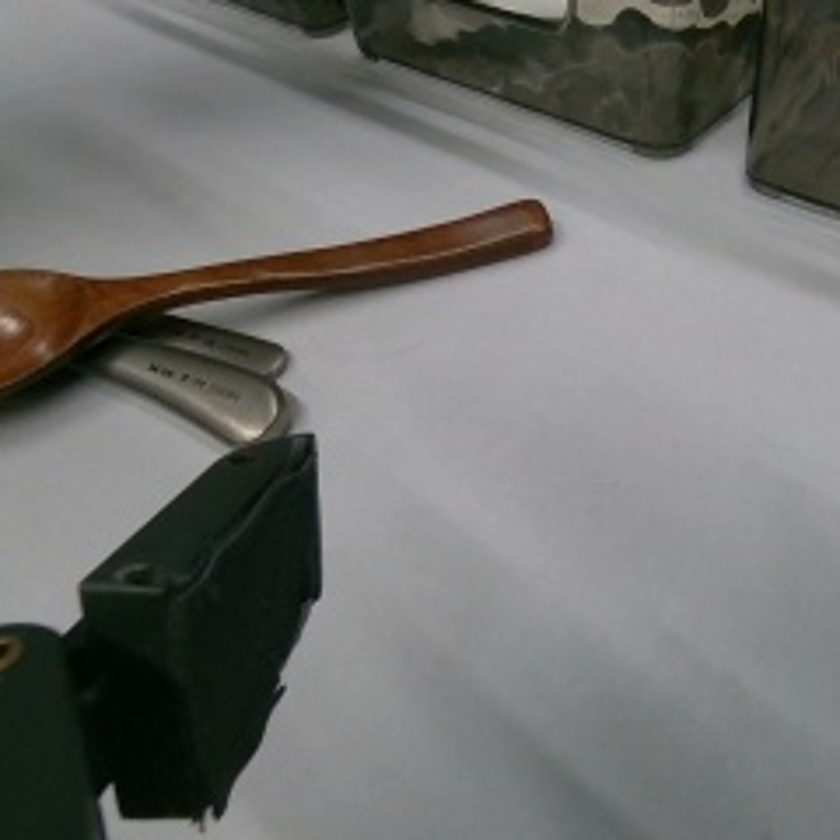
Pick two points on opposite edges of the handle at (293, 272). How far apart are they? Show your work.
Real size ≈ 11.4 cm
Edge pixels: (100, 310), (550, 224)
Size in the image = sqrt((550 - 100)^2 + (310 - 224)^2) = 458 px
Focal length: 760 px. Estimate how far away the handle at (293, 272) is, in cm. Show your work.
Depth = focal length * real size / size in the image = 760 * 11.4 / 458 = 18.9 cm
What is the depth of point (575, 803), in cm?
11.7
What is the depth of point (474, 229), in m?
0.203
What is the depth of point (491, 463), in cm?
16.1
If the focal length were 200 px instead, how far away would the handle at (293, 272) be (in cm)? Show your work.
Depth = focal length * real size / size in the image = 200 * 11.4 / 458 = 5.0 cm
